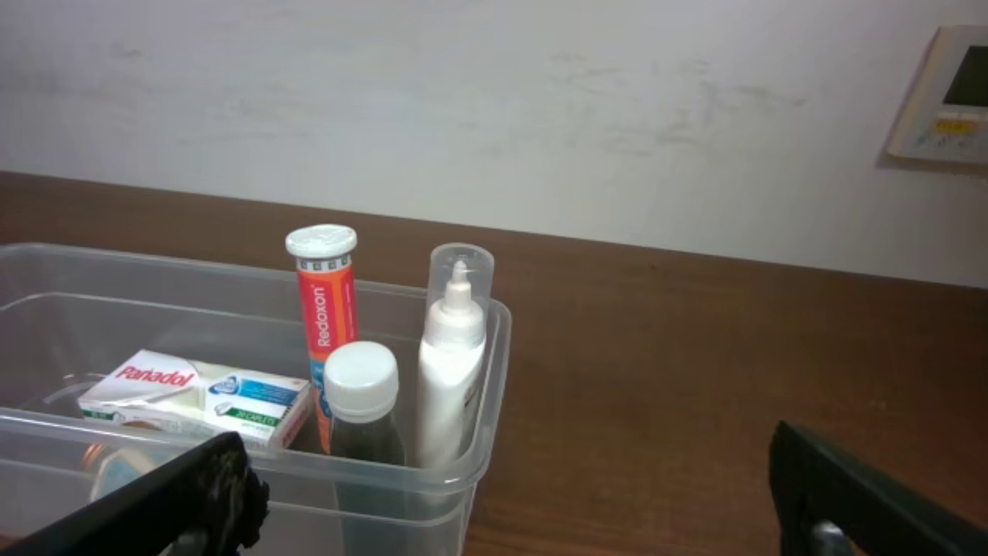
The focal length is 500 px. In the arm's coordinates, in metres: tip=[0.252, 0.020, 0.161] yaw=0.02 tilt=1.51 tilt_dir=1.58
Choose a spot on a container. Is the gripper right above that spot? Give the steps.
Container: at (94, 303)
Going straight down, the gripper lands: below the picture
Gap right in the picture ≈ -0.252 m
Gap up in the picture ≈ 0.210 m
Picture right, in the arm's axes = (cos(yaw), sin(yaw)) = (cos(0.02), sin(0.02)) = (1.000, 0.020)
Picture up, in the arm's axes = (-sin(yaw), cos(yaw)) = (-0.020, 1.000)
Move = gap right × picture right + gap up × picture up = -0.252 × (1.000, 0.020) + 0.210 × (-0.020, 1.000) = (-0.256, 0.205) m
Target = tip + move = (0.252, 0.020) + (-0.256, 0.205) = (-0.004, 0.225) m
Distance to move = √((-0.256)² + 0.205²) = 0.328 m
Lined up (within 0.02 m)? 0.328 ≥ 0.02, so no
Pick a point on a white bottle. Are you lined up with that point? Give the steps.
White bottle: at (451, 349)
Going straight down, the gripper lands: below the picture
Gap right in the picture ≈ -0.014 m
Gap up in the picture ≈ 0.128 m
Picture right, in the arm's axes = (cos(yaw), sin(yaw)) = (cos(0.02), sin(0.02)) = (1.000, 0.020)
Picture up, in the arm's axes = (-sin(yaw), cos(yaw)) = (-0.020, 1.000)
Move = gap right × picture right + gap up × picture up = -0.014 × (1.000, 0.020) + 0.128 × (-0.020, 1.000) = (-0.017, 0.128) m
Target = tip + move = (0.252, 0.020) + (-0.017, 0.128) = (0.235, 0.148) m
Distance to move = √((-0.017)² + 0.128²) = 0.129 m
Lined up (within 0.02 m)? 0.129 ≥ 0.02, so no
